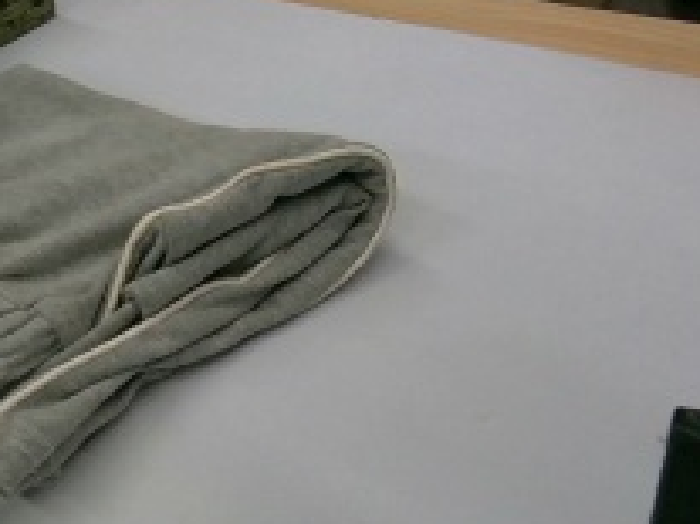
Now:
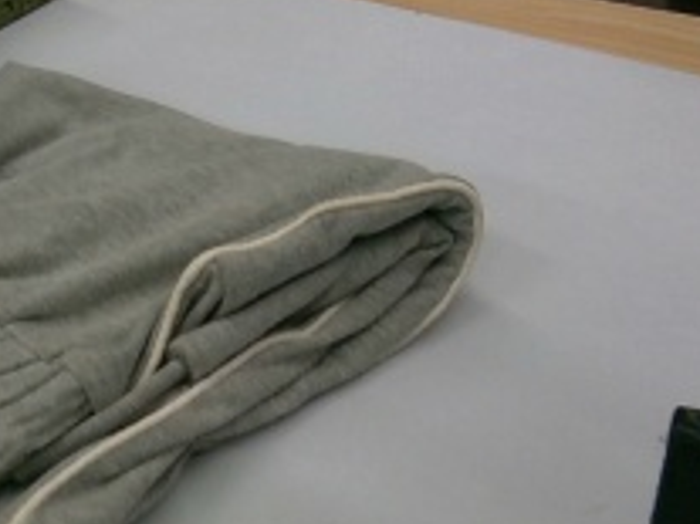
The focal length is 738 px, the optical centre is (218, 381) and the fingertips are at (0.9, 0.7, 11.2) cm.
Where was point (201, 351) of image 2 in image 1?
[148, 293]
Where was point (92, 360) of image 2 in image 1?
[61, 305]
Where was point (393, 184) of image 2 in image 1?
[312, 151]
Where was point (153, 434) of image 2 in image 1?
[107, 358]
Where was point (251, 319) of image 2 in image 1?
[192, 267]
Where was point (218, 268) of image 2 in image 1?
[161, 224]
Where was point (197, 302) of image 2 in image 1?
[147, 254]
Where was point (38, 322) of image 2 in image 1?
[19, 280]
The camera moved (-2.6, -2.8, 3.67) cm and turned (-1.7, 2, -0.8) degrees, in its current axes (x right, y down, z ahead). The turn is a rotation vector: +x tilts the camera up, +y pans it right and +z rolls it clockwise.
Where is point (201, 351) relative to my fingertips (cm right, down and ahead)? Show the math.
Same point in image 1: (148, 293)
Lens distortion: small
Without the rotation = (148, 293) rotated by (1.7, -2, 0.8) degrees = (123, 269)
Disparity in y = 269 - 351 = -82 px
Pixels from centre = 269 - 381 = -112 px
Depth = (focal length * move down - pixels from centre * move ahead) / disparity = (738 * (-2.8) - (-112) * 3.67) / (-82) = (-2066.4 - (-411.04)) / (-82) = -1655.36 / (-82) = 20.2 cm
Right of the camera = (x - centre x) * depth / focal length = (201 - 218) * 20.2 / 738 = -0.5 cm
Down from the camera = (y - centre y) * depth / focal length = (351 - 381) * 20.2 / 738 = -0.8 cm
From the fingertips = (right, down, depth) - fingertips = (-0.5, -0.8, 20.2) - (0.9, 0.7, 11.2) = (-1.4, -1.5, 9.0) cm
Between the fingers? no
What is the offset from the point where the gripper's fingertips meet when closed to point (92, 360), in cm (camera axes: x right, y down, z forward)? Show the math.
Same point in image 1: (61, 305)
Lens distortion: small
Without the rotation = (61, 305) rotated by (1.7, -2, 0.8) degrees = (34, 280)
Disparity in y = 280 - 360 = -80 px
Pixels from centre = 280 - 381 = -101 px
Depth = (focal length * move down - pixels from centre * move ahead) / disparity = (738 * (-2.8) - (-101) * 3.67) / (-80) = (-2066.4 - (-370.67)) / (-80) = -1695.73 / (-80) = 21.2 cm
Right of the camera = (x - centre x) * depth / focal length = (92 - 218) * 21.2 / 738 = -3.6 cm
Down from the camera = (y - centre y) * depth / focal length = (360 - 381) * 21.2 / 738 = -0.6 cm
From the fingertips = (right, down, depth) - fingertips = (-3.6, -0.6, 21.2) - (0.9, 0.7, 11.2) = (-4.5, -1.3, 10.0) cm
Between the fingers? no
